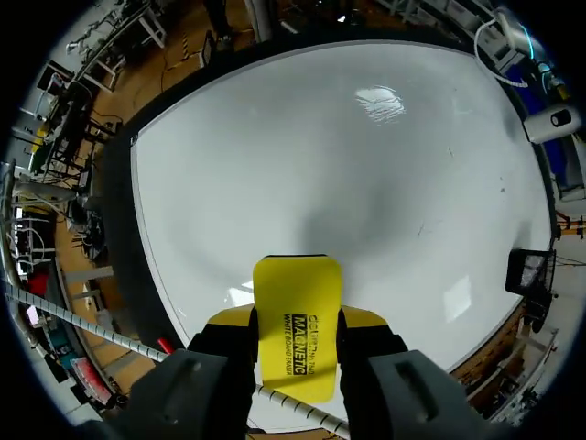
Can you tell how far the surface at (x=169, y=232) is from the camera (centimetres)? Number only. Answer: 21.1
Checking: how far is the surface at (x=391, y=194) from the surface at (x=169, y=232) (centimetres)? Number only. Answer: 27.4
Depth of the surface at (x=270, y=223) from the viewer (centimetres)? Number only. Answer: 20.2
Depth of the surface at (x=217, y=285) from the viewer (centimetres)? Number only. Answer: 20.4
From the camera, how far is the surface at (x=186, y=176) (centimetres)? Number only. Answer: 21.2
i need the depth for the surface at (x=391, y=194)
(in centimetres) Number only. Answer: 19.5
